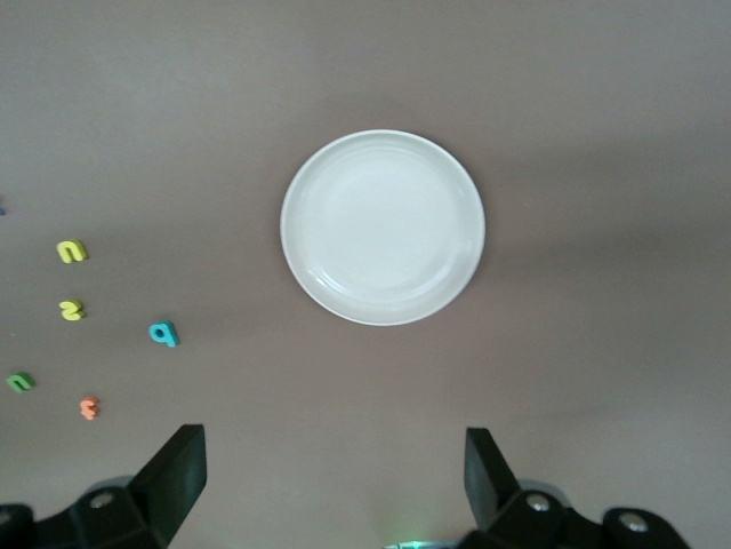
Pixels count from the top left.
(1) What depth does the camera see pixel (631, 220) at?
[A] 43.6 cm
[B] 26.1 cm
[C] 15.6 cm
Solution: [A]
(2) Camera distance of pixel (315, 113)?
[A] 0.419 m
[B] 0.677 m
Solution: [A]
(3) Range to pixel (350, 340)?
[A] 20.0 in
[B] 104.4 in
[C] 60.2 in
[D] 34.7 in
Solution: [A]
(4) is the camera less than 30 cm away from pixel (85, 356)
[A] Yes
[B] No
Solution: [B]
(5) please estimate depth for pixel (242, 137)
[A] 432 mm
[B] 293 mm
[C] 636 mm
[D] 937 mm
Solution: [A]
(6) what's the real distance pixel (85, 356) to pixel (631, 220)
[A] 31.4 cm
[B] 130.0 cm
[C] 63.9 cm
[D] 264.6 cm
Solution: [C]
